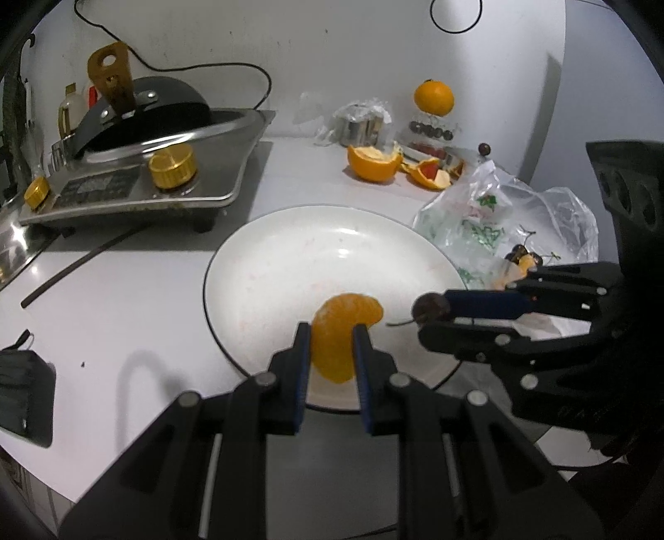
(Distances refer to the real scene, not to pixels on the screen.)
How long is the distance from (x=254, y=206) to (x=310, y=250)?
11.4cm

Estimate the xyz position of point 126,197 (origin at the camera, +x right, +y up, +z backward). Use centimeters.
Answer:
(-17.2, 6.0, -15.7)

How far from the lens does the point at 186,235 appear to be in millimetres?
231

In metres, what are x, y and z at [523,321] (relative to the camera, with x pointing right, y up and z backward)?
(0.190, -0.053, -0.193)

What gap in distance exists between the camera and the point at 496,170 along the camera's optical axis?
23.3 centimetres

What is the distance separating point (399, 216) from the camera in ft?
1.035

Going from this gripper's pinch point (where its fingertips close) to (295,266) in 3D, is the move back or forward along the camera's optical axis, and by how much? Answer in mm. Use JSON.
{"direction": "forward", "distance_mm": 73}

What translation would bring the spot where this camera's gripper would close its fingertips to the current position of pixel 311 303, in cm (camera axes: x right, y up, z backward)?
(-1.3, 0.9, -4.7)

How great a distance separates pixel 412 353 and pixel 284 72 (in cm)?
63.1

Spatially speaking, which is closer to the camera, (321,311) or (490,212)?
(321,311)

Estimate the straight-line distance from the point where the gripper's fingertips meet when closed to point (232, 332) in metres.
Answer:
0.058

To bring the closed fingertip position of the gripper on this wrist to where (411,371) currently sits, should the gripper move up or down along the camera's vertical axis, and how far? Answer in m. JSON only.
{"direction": "down", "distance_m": 0.028}

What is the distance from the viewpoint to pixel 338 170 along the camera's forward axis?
0.420 m

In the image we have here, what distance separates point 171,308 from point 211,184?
0.099m

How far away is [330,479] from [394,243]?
19.2 centimetres

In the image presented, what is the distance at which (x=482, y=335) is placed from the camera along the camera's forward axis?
0.102 meters

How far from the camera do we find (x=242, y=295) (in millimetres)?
170

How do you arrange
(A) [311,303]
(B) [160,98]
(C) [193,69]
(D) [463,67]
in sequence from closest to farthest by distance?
(A) [311,303]
(B) [160,98]
(C) [193,69]
(D) [463,67]

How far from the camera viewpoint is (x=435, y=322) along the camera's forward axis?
125 millimetres

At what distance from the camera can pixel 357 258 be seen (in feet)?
0.730

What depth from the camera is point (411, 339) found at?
0.161 m

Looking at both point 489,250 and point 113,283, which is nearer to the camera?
point 113,283

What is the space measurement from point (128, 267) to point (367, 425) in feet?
0.783

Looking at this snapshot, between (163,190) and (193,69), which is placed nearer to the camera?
(163,190)

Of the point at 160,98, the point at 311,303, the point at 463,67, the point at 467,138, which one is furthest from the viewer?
the point at 467,138

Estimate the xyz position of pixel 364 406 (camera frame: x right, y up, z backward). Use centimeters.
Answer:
(1.1, -4.4, -7.2)
